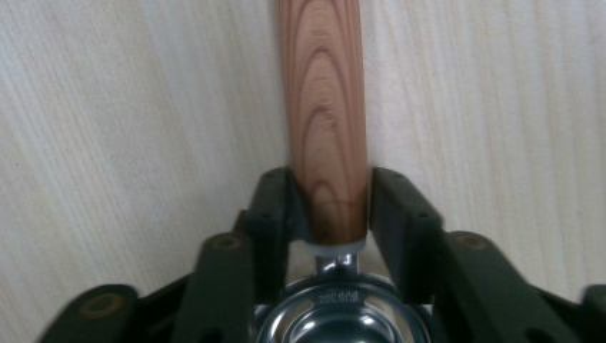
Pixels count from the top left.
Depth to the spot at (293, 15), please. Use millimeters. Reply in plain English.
The camera is 77 mm from the spot at (293, 15).

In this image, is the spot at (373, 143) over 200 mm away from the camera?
No

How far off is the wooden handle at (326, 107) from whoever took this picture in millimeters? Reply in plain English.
Approximately 80 mm.

